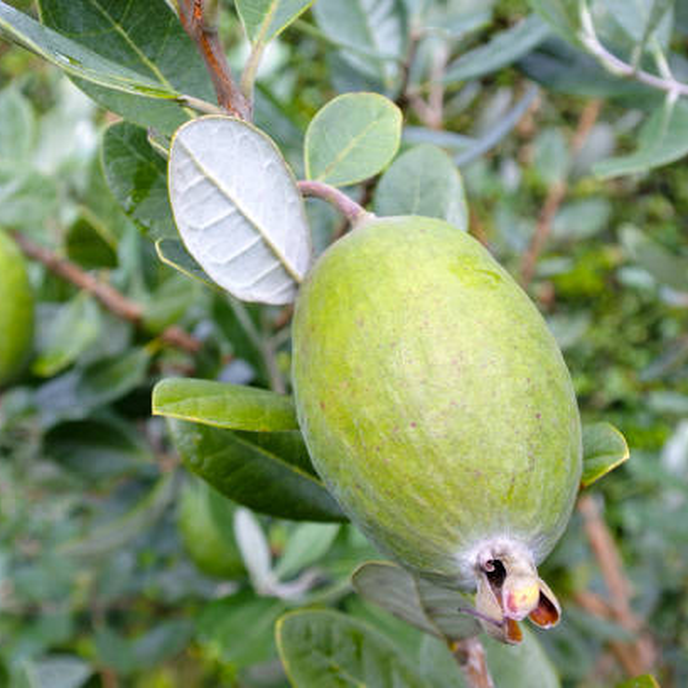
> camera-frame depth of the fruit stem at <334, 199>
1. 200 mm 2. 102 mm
1
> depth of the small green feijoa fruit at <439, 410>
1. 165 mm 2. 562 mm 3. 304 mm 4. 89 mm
1
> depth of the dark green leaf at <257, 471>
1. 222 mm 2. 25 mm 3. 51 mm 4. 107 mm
1
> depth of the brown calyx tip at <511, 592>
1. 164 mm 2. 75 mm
1
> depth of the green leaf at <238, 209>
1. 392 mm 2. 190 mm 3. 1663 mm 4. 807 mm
2
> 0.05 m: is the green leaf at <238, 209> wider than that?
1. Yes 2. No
2
